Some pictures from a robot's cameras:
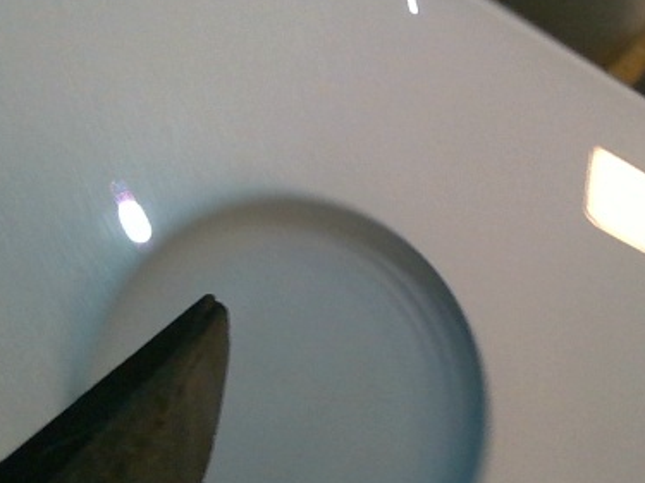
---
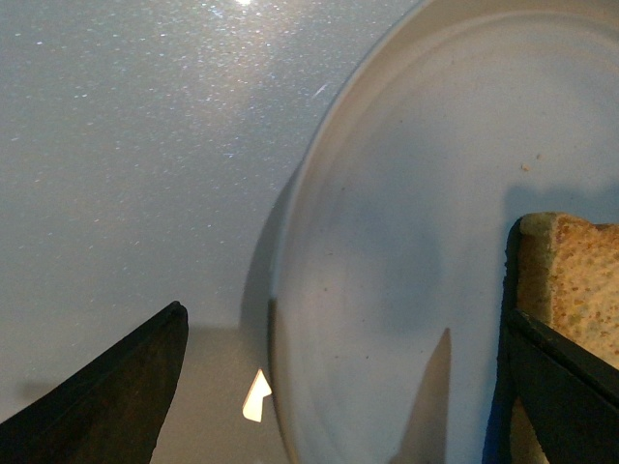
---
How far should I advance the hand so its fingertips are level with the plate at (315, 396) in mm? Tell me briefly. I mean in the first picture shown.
It's 163 mm.
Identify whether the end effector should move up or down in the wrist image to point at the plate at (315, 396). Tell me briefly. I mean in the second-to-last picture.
In the picture, down.
